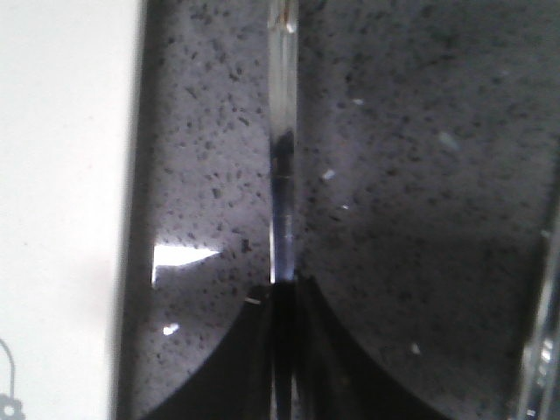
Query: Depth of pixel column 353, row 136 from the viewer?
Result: 137 mm
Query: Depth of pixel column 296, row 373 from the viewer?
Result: 93 mm
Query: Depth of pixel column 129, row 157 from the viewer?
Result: 138 mm
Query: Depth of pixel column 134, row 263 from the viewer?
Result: 143 mm
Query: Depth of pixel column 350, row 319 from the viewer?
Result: 142 mm
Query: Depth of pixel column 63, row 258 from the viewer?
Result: 143 mm
